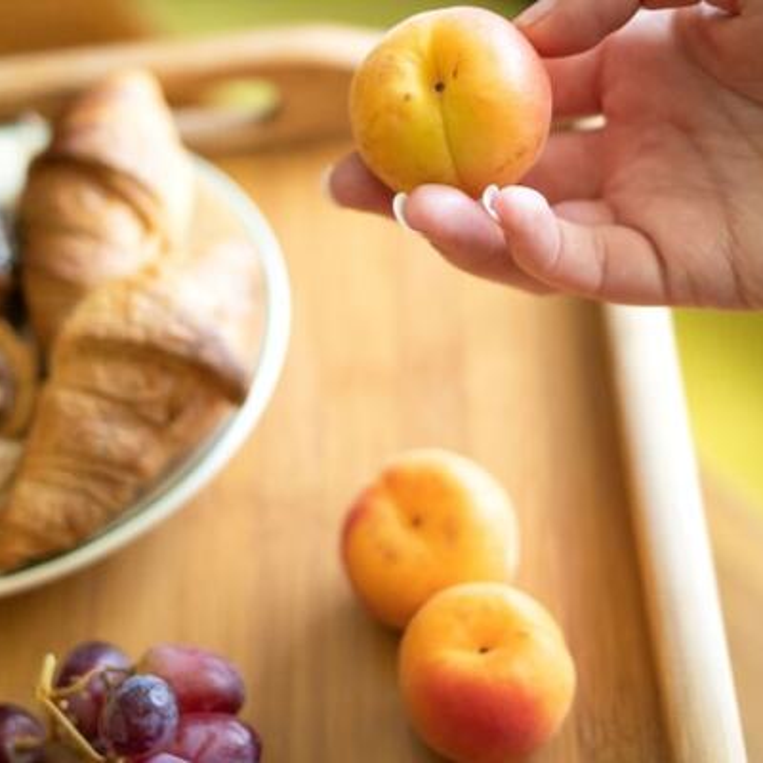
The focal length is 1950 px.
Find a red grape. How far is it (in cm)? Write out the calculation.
Pixel: (197, 678)
Edge pixels: (147, 653), (243, 702)
Apparent span = sqrt((243 - 147)**2 + (702 - 653)**2) = 108 px
Physical span ~ 2.6 cm
Distance from the camera = focal length * physical span / apparent span = 1950 * 2.6 / 108 = 46.9 cm
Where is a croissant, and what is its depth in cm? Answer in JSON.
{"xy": [128, 401], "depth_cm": 52.7}
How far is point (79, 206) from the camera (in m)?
0.560
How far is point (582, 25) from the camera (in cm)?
49.5
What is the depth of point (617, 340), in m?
0.560
